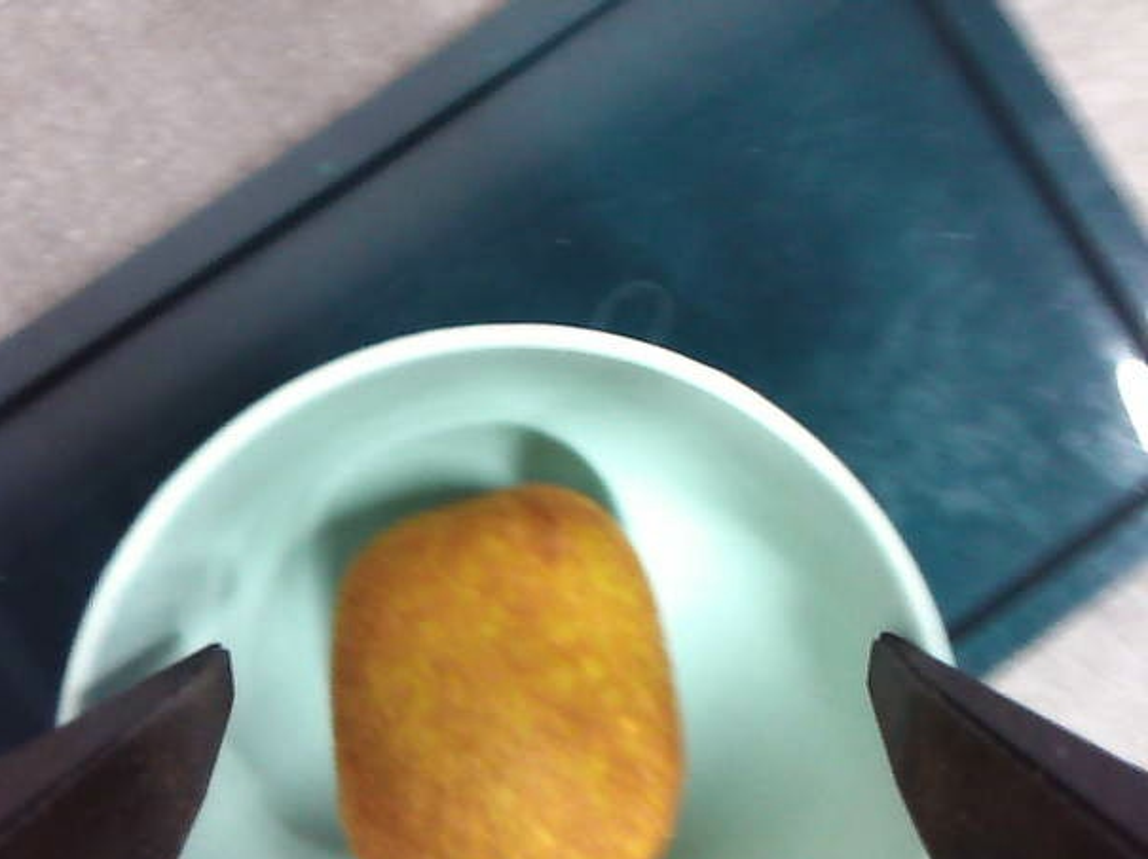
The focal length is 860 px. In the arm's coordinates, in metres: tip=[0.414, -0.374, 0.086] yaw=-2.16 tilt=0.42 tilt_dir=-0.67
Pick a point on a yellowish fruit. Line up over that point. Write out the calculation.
Yellowish fruit: at (505, 693)
Going straight down, the gripper lands at: (561, 659)
Offset right in the picture ≈ -0.008 m
Offset up in the picture ≈ -0.004 m
Picture right, in the arm's axes = (cos(yaw), sin(yaw)) = (cos(-2.16), sin(-2.16)) = (-0.556, -0.831)
Picture up, in the arm's axes = (-sin(yaw), cos(yaw)) = (0.831, -0.556)
Move = offset right × picture right + offset up × picture up = -0.008 × (-0.556, -0.831) + (-0.004) × (0.831, -0.556) = (0.001, 0.009) m
New position = tip + move = (0.414, -0.374) + (0.001, 0.009) = (0.415, -0.365) m
Distance to move = √(0.001² + 0.009²) = 0.009 m
Already lined up (within 0.02 m)? 0.009 < 0.02, so yes
